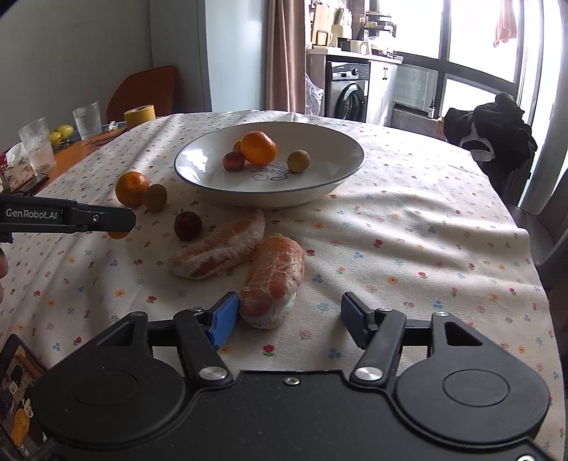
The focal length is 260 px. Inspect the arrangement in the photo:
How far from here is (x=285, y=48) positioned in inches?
41.05

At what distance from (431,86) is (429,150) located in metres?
2.532

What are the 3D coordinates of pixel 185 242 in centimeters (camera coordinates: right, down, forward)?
(-9.0, 0.7, 21.3)

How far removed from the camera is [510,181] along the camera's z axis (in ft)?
2.722

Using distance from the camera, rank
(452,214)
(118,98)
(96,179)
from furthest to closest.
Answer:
(118,98)
(96,179)
(452,214)

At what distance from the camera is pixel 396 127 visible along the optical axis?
2.518 meters

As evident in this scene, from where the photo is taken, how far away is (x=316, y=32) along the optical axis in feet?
4.369

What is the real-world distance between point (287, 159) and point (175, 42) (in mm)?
1113

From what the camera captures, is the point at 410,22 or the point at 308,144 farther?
the point at 410,22

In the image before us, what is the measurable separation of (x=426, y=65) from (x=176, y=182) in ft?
9.227

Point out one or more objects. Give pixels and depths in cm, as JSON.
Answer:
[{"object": "table", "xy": [408, 248], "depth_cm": 20.3}, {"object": "dark garment", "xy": [493, 131], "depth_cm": 78.8}, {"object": "dark red fruit", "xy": [187, 224], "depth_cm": 20.8}, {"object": "yellow tape roll", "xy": [139, 115], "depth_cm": 51.4}]

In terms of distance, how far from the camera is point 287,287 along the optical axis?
13.5 cm

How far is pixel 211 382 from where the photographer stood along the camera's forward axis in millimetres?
53

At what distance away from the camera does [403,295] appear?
6.64 inches

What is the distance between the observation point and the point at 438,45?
1.814 metres

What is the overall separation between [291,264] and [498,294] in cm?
16.9

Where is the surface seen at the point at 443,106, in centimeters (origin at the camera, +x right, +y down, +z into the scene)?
(156.2, -130.9, 216.1)

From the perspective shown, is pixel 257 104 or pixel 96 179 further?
pixel 257 104
